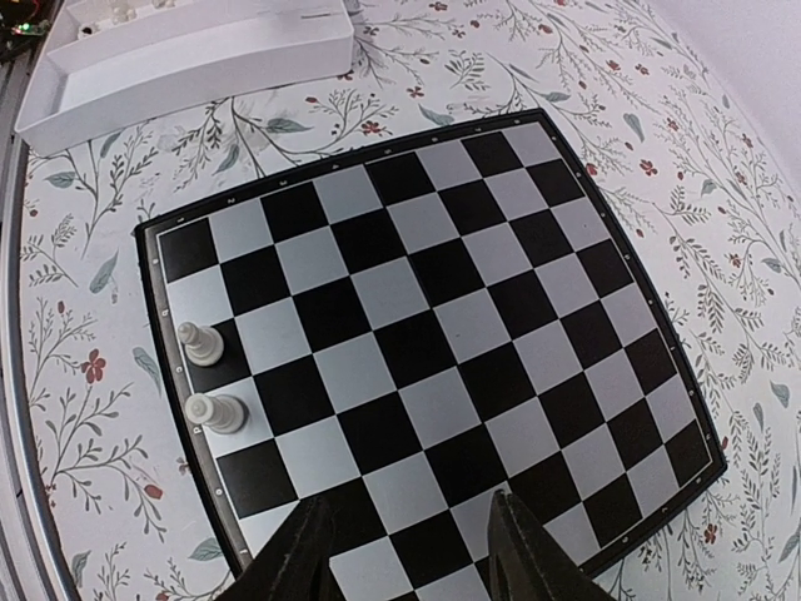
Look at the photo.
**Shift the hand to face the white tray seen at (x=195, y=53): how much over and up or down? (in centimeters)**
left by 16.9; up by 14.8

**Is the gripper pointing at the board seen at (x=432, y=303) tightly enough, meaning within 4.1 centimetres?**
yes

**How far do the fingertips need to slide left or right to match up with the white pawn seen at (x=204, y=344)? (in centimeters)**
left by 9.3

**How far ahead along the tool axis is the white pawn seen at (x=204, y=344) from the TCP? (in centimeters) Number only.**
9.5

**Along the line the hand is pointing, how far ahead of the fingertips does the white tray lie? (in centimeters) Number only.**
27.8

